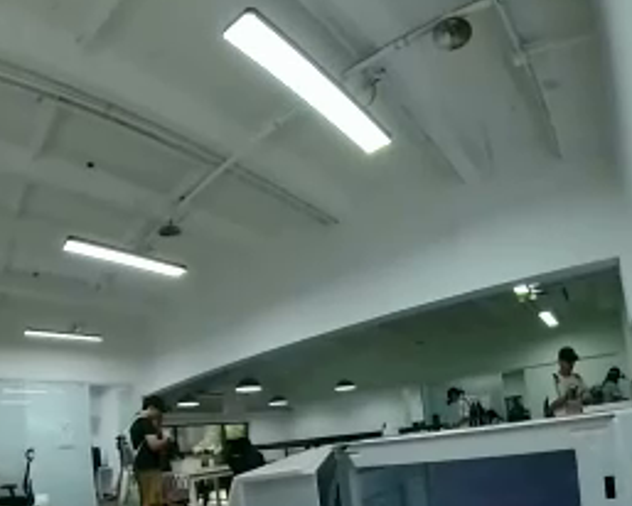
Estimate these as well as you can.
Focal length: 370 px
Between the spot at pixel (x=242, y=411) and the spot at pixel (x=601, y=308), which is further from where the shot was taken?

spot at pixel (x=242, y=411)

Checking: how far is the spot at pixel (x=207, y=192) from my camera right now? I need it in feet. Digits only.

13.1

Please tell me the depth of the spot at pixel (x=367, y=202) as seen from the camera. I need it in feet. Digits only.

13.0

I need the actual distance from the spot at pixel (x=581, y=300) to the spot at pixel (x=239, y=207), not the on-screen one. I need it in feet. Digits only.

13.8

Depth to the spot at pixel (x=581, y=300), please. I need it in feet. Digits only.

13.1

